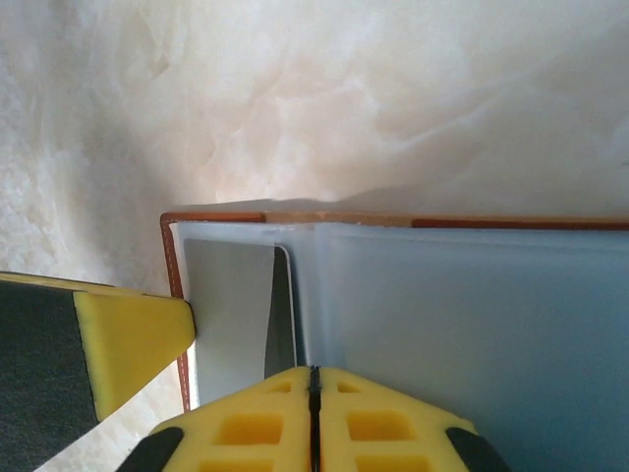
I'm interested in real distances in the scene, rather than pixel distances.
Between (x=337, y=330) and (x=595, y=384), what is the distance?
0.170ft

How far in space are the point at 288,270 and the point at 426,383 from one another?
0.044m

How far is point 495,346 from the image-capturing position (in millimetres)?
71

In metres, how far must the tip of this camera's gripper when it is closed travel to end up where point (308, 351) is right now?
0.012

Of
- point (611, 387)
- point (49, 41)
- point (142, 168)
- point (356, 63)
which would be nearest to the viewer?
point (611, 387)

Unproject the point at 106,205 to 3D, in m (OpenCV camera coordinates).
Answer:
(-0.095, -0.016, 0.176)

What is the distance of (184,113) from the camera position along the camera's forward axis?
123 millimetres

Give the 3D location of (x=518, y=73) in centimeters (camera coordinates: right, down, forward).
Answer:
(3.3, -2.7, 6.2)

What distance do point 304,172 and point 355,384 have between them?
50 mm

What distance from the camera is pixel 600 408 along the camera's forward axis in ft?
0.203

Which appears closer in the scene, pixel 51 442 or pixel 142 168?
pixel 51 442

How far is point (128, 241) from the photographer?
0.169m

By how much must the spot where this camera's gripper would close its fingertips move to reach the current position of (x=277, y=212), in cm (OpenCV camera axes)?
(-1.1, -4.3, 1.1)

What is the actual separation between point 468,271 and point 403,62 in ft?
0.137

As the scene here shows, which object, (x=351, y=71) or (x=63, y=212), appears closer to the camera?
(x=351, y=71)

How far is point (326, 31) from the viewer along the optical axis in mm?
83

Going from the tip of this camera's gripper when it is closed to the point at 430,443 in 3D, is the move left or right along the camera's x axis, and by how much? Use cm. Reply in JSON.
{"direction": "right", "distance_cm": 1.7}

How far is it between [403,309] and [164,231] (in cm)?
9.8

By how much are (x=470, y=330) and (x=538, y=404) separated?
0.016m

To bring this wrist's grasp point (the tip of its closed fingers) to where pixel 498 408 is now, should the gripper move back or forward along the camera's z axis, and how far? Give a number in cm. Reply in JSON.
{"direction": "back", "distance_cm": 2.1}

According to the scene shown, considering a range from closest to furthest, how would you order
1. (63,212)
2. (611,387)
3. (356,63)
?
(611,387), (356,63), (63,212)

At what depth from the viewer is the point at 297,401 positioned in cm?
7.2

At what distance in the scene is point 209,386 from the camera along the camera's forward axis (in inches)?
5.57

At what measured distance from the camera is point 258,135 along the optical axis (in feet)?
0.338

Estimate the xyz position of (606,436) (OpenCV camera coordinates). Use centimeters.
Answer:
(4.7, 3.2, 6.2)

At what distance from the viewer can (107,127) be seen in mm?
159

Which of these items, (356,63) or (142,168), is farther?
(142,168)
